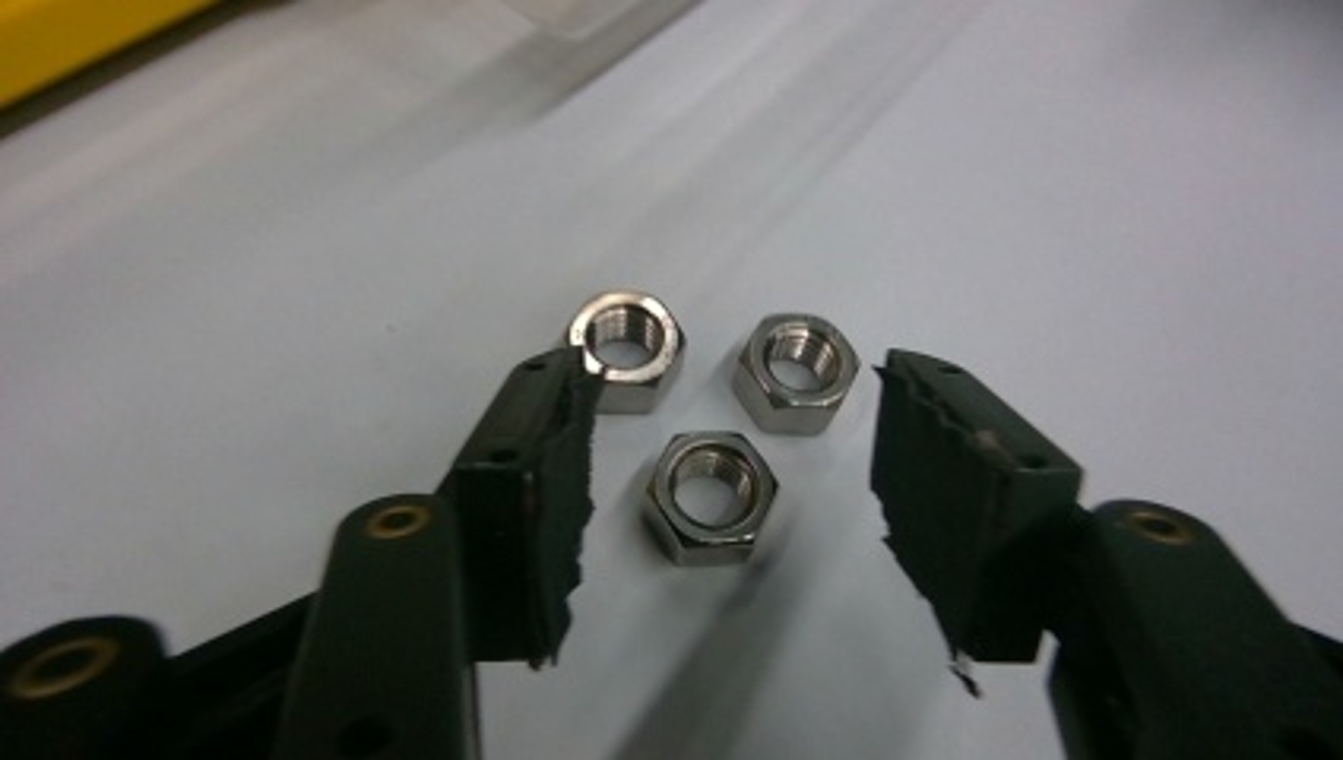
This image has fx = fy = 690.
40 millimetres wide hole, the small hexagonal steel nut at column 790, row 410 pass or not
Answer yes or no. yes
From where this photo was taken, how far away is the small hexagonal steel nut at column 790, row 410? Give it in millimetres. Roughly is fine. 127 millimetres
